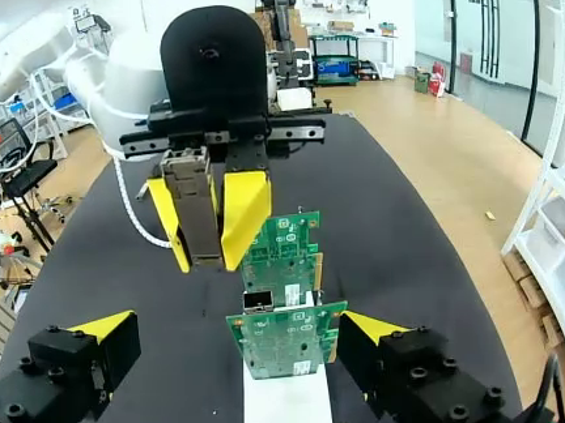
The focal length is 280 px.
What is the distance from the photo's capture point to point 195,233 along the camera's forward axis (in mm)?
95

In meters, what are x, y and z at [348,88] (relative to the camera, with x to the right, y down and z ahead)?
(0.906, -1.621, 3.323)

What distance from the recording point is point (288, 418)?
0.198 meters

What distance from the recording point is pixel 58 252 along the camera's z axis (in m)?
0.377

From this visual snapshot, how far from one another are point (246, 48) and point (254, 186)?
0.094 m

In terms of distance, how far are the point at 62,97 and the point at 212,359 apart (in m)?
4.497

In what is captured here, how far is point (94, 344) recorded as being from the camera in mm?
58

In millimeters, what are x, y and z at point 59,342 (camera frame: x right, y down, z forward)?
(-59, 36, 50)

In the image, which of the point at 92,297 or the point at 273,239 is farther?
the point at 92,297

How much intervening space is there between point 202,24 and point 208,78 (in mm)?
37

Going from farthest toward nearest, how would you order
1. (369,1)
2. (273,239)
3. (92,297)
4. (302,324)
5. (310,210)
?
(369,1) > (310,210) > (92,297) > (273,239) > (302,324)

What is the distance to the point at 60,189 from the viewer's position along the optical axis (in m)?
2.096

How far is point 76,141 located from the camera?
10.338ft

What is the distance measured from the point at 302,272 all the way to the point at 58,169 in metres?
3.590

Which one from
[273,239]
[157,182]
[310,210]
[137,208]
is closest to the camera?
[157,182]

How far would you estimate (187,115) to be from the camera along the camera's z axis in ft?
0.536

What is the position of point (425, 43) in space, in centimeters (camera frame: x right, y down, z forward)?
(242.6, -271.3, 344.6)

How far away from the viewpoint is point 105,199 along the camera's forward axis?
49.4 centimetres

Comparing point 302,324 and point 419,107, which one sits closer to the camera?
point 302,324

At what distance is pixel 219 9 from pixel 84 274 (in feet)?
1.331

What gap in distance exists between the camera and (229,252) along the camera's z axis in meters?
0.102

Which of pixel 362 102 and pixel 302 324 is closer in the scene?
pixel 302 324

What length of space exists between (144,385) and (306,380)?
0.552 feet
